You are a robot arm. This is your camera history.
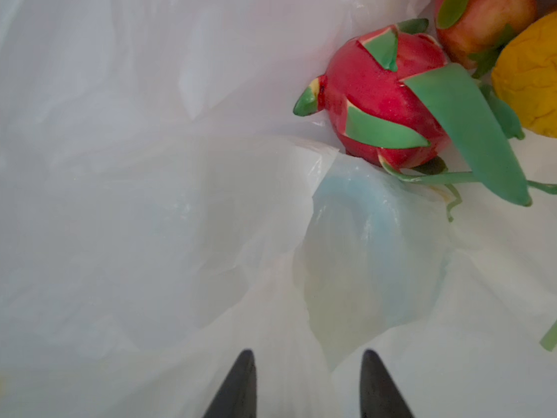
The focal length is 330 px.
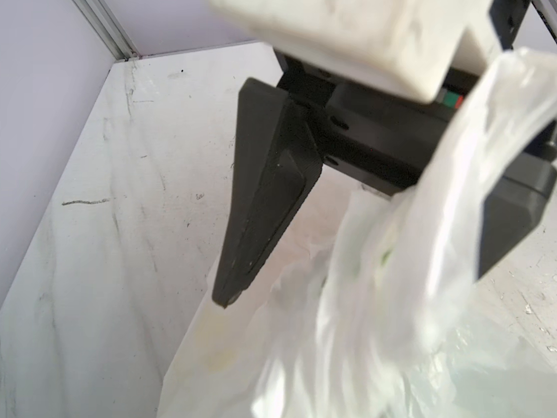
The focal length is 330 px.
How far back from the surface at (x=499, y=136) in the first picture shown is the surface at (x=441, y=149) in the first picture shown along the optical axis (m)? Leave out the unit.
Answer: 0.065
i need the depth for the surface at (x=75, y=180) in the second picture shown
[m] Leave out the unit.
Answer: 0.502
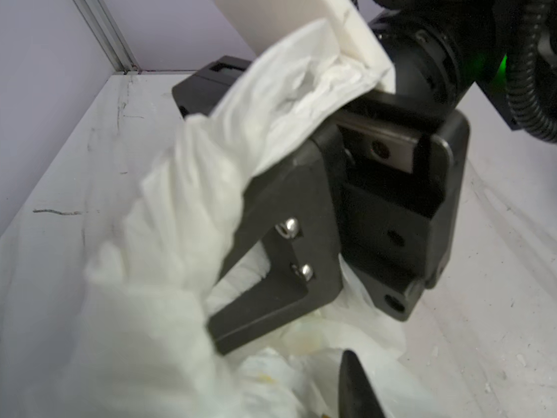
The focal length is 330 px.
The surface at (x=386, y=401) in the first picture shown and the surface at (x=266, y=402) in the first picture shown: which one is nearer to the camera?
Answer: surface at (x=386, y=401) in the first picture shown
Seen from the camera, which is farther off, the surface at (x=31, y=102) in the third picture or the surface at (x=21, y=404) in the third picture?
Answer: surface at (x=31, y=102) in the third picture
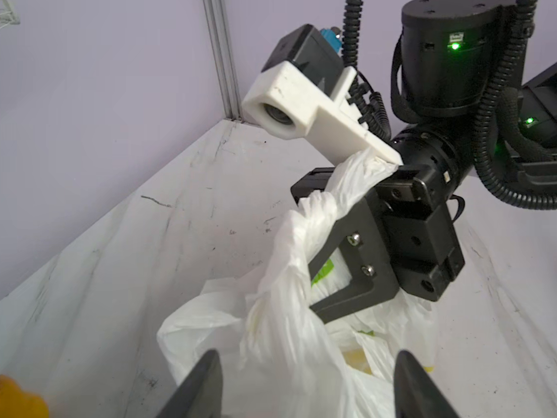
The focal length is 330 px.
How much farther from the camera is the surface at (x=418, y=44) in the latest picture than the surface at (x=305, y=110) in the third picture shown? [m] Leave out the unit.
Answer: 0.109
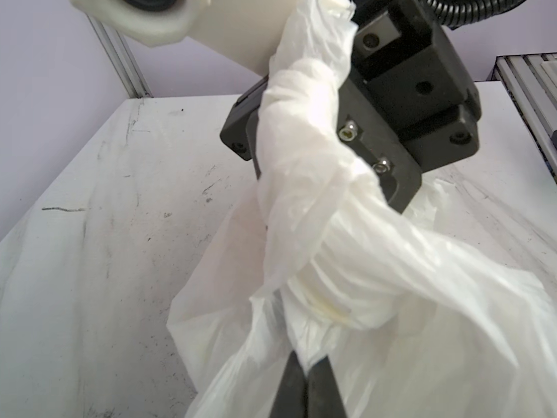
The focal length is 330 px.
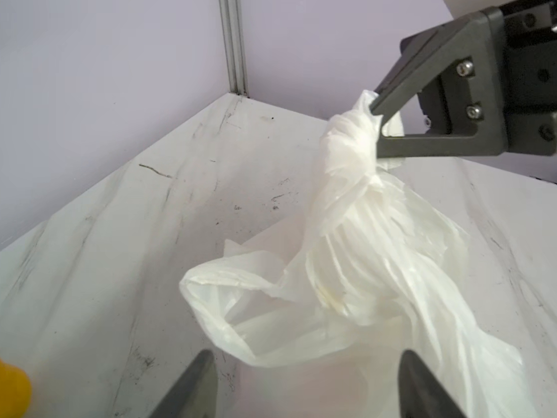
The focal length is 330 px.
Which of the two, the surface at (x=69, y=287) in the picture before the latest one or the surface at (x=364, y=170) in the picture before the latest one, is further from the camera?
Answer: surface at (x=69, y=287) in the picture before the latest one
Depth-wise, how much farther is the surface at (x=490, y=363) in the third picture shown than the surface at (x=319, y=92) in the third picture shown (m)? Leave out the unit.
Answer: 0.219
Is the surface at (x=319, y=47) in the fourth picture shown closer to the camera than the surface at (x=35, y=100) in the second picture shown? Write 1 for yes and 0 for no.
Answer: 1
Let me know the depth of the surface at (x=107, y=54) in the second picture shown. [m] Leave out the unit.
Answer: 0.636
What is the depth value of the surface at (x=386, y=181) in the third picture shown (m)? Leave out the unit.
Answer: 0.095
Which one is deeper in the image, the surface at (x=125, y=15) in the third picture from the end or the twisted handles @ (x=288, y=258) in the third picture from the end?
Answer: surface at (x=125, y=15) in the third picture from the end
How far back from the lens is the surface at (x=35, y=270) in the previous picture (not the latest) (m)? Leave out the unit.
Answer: 0.443
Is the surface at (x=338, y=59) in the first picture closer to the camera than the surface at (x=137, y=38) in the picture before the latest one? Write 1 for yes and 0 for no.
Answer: 0
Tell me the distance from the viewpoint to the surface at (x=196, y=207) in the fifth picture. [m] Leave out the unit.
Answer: 0.460
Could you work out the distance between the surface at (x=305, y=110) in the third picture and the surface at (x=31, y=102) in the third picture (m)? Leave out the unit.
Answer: 0.582
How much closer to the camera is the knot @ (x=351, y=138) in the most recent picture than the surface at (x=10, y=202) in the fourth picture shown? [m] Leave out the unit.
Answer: 0.353
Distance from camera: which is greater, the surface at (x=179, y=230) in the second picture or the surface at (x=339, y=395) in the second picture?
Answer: surface at (x=179, y=230) in the second picture
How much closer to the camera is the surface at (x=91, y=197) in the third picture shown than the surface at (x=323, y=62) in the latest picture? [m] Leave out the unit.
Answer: 0.184
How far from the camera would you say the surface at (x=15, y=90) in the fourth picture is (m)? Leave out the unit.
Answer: 0.457
